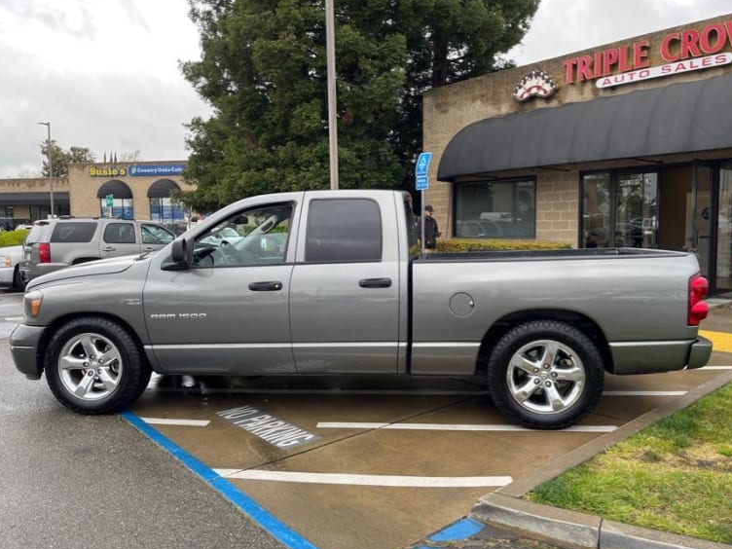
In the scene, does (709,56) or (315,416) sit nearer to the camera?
(315,416)

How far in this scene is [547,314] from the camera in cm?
493

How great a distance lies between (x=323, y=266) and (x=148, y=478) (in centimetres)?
204

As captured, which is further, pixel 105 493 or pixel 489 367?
pixel 489 367

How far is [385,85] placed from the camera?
16.8 meters

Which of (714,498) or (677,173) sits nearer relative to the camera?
(714,498)

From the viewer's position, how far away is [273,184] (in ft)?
58.9

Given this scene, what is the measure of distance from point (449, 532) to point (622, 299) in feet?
7.68

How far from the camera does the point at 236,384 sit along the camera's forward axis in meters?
6.49

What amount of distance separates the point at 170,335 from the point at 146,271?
23.8 inches

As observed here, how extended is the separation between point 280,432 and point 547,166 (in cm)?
1028

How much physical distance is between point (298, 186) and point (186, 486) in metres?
13.8

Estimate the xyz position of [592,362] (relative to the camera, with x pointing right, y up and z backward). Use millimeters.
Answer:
(1733, -674, -4745)

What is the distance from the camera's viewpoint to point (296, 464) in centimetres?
438

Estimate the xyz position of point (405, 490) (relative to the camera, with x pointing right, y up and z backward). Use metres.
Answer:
(0.25, -1.38, -3.98)

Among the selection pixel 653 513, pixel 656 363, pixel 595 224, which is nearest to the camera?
pixel 653 513

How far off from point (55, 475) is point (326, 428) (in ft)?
6.50

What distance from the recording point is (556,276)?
190 inches

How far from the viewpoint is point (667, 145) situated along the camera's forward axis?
35.7ft

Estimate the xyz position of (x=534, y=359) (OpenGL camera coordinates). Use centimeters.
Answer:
(134, -68, -494)

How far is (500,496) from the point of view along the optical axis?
11.8 feet

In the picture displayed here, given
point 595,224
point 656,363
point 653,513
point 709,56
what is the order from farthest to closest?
point 595,224 > point 709,56 > point 656,363 > point 653,513

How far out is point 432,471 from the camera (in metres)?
4.25
